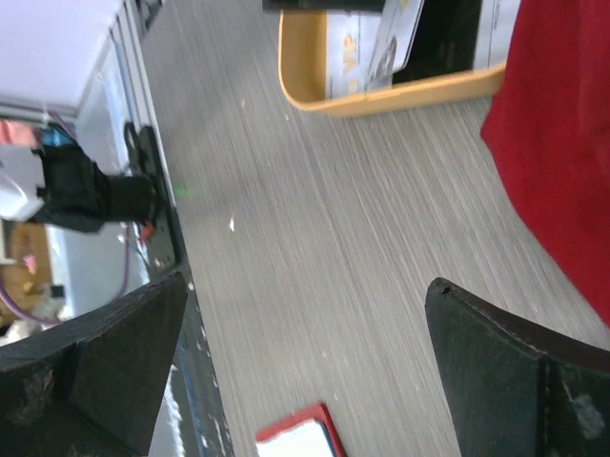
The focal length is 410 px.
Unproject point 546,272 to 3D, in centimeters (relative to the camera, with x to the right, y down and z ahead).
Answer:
(13.0, 2.4, 21.8)

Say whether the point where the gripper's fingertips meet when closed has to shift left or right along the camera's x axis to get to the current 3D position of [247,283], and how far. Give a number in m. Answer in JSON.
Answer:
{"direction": "left", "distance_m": 0.057}

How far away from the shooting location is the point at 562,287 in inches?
8.34

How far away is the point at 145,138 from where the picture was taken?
0.55 meters

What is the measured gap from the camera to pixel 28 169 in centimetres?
41.0

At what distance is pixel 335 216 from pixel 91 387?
251 mm

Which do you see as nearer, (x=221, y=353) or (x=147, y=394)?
(x=147, y=394)

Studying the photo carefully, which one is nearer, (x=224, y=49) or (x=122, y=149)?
(x=224, y=49)

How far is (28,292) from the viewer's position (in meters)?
2.83

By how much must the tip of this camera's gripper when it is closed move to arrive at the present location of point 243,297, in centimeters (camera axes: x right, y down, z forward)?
(-6.1, 4.9, 26.4)

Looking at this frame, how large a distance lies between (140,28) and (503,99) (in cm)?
56.0

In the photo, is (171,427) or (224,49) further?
(171,427)

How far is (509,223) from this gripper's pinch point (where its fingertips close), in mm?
144

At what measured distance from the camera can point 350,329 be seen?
315 millimetres

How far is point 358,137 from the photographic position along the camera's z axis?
30.7 centimetres

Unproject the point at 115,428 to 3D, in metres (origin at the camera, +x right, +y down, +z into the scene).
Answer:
(-0.045, 0.048, 0.098)

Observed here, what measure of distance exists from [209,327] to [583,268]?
0.37 m

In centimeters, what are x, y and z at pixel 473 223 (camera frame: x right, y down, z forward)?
(10.2, -0.3, 24.6)

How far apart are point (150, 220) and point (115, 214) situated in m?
0.04

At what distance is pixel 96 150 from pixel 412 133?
0.61 metres

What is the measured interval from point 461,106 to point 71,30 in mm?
632

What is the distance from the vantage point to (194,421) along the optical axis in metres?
0.48

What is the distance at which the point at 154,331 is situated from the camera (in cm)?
12.1

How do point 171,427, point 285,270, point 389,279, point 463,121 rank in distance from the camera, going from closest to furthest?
point 463,121 < point 389,279 < point 285,270 < point 171,427

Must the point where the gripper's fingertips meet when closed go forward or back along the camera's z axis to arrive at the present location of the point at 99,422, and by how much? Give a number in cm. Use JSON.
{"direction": "back", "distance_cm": 5.9}

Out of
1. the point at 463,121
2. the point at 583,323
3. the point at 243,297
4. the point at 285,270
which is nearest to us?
the point at 583,323

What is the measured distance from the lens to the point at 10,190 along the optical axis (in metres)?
0.39
